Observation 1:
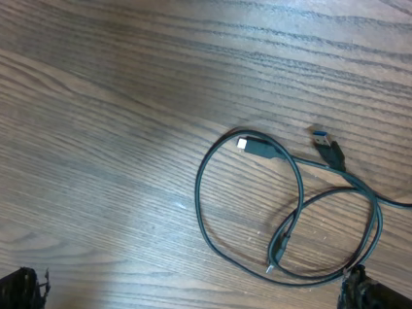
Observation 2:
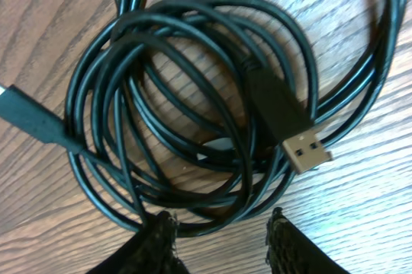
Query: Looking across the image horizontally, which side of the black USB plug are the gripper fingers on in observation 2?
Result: left
